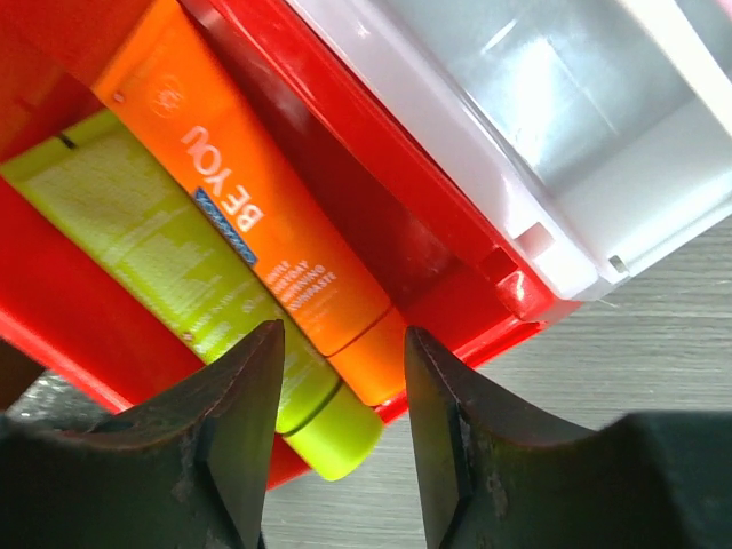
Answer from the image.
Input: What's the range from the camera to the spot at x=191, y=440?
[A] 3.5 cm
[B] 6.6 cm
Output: [B]
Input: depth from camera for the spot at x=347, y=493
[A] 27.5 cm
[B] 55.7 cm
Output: [A]
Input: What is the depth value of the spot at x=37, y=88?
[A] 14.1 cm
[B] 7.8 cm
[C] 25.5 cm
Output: [A]
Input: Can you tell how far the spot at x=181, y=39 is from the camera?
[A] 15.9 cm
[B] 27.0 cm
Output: [A]
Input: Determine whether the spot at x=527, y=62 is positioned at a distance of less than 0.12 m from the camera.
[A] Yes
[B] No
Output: [B]
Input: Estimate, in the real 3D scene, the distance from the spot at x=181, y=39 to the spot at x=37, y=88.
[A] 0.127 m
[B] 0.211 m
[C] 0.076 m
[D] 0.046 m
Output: [D]
